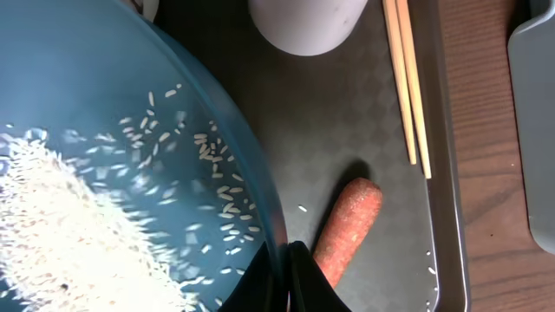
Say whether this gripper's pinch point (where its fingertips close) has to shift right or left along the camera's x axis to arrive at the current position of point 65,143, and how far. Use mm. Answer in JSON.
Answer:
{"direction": "left", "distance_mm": 102}

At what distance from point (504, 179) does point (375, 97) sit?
0.12 meters

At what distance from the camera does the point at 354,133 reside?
19.7cm

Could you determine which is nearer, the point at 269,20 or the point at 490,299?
the point at 269,20

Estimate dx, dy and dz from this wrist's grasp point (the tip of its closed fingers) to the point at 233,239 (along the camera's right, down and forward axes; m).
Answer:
(-0.018, 0.000, 0.020)

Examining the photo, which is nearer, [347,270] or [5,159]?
[5,159]

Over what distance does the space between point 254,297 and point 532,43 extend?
231mm

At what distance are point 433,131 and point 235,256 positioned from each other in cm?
15.9

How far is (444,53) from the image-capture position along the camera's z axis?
0.638 ft

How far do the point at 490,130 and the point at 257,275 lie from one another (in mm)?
213

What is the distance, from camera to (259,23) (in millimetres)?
176

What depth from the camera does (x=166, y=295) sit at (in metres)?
0.13

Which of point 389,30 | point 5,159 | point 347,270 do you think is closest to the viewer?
point 5,159

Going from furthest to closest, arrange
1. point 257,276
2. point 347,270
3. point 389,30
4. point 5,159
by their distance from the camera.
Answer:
point 347,270, point 389,30, point 5,159, point 257,276

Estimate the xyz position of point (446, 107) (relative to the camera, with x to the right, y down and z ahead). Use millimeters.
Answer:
(112, -33, 188)

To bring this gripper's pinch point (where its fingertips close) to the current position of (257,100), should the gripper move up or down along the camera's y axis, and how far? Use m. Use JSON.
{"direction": "up", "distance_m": 0.072}

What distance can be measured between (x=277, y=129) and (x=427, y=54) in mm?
114

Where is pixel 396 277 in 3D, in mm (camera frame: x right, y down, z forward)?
(88, 91, 210)

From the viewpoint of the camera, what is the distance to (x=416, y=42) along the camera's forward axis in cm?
18.7

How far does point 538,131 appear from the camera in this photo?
189 mm

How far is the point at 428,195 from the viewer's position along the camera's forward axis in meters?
0.20

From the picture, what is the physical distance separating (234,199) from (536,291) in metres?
0.26

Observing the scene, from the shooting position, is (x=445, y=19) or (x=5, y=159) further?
(x=445, y=19)

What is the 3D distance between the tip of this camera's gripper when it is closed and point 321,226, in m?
0.11

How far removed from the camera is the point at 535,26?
17.7 cm

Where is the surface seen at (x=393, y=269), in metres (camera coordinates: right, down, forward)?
(0.085, 0.085, 0.209)

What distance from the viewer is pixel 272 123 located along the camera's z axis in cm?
19.4
